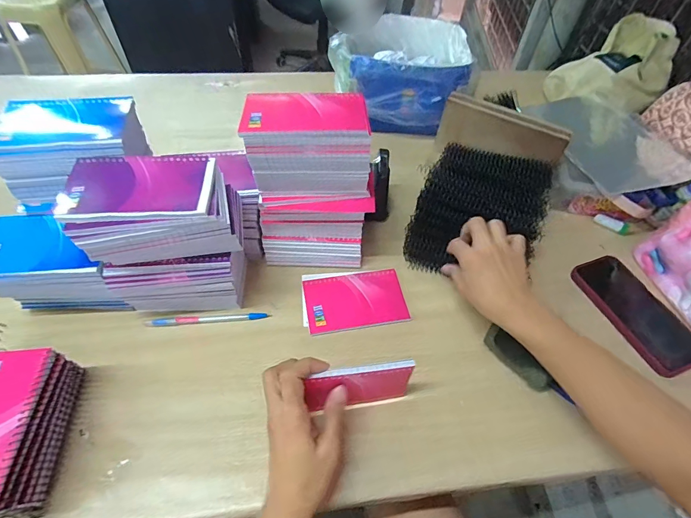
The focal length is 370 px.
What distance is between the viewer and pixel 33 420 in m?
0.342

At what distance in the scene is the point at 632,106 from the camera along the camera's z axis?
0.716 meters

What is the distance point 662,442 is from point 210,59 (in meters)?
2.579

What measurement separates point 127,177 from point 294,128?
0.173 metres

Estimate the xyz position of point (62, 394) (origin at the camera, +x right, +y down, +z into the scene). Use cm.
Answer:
(-28.8, 13.8, 38.1)

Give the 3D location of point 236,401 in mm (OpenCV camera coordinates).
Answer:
(-120, 157, 413)

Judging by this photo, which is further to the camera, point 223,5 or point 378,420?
point 223,5

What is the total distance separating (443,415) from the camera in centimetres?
42.6

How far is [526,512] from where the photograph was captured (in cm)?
113.9

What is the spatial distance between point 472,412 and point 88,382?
0.434 metres

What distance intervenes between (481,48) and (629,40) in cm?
96.6

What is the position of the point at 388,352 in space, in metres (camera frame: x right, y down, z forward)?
(0.053, 0.115, 0.463)

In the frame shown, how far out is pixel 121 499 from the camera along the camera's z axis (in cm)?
35.8

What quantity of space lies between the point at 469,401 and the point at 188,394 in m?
0.318

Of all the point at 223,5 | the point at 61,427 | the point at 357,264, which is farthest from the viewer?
the point at 223,5

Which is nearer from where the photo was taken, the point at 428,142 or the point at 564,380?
the point at 564,380

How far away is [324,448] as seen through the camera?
1.072 ft

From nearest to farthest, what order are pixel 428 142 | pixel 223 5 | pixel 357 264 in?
pixel 357 264
pixel 428 142
pixel 223 5

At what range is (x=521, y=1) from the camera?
46.28 inches

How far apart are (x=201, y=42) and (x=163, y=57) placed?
0.823ft

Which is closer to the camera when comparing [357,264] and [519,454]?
[519,454]

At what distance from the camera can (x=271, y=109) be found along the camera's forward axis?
0.405m

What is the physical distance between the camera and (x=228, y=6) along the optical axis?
6.735ft
